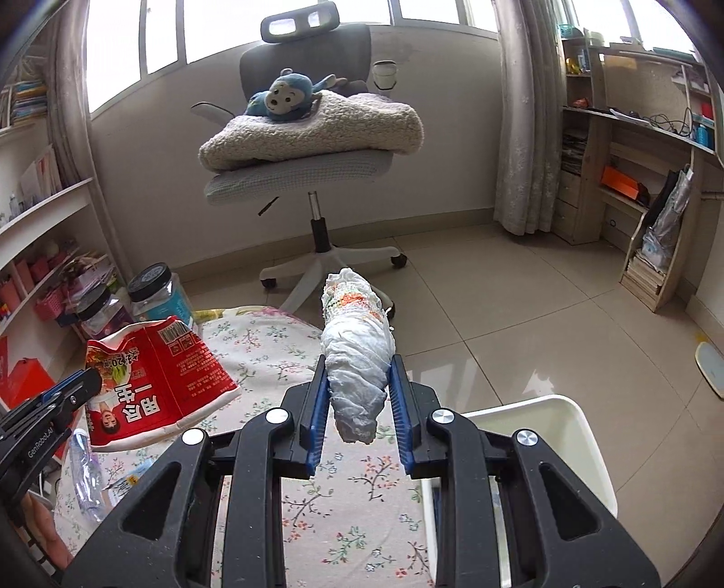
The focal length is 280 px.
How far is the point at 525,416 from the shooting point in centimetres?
29.7

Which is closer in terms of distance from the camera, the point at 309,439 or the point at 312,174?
the point at 309,439

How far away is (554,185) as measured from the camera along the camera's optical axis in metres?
1.05

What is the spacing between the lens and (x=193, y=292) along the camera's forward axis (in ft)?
3.89

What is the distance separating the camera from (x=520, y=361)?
2.178 ft

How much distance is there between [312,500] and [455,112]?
1487 millimetres

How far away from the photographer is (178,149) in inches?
37.08

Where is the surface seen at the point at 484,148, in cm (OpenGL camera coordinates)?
(63.5, 76.5, -120.6)

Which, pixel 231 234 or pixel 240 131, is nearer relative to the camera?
pixel 240 131

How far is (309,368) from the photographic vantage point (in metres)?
0.41

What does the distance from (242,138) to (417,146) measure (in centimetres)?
40.6

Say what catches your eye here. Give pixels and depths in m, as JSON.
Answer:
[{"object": "crumpled white tissue wad", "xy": [358, 353], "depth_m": 0.105}]

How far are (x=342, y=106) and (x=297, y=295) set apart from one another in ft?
1.90

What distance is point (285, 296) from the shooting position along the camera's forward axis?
3.464 feet

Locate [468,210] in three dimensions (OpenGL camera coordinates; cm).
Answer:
(57.1, 46.0, -137.7)

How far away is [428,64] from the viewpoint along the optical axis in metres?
0.94

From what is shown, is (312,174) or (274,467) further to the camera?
(312,174)

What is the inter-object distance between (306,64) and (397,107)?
59.5cm
